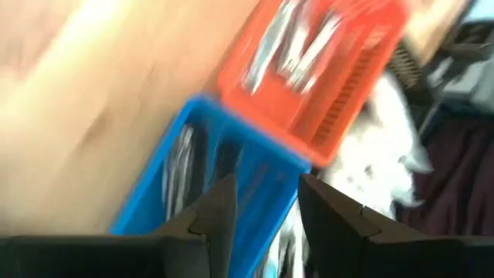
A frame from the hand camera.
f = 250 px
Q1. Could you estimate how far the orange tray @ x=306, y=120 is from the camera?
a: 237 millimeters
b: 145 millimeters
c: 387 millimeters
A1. a

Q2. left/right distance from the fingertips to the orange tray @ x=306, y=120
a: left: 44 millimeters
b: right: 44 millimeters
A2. b

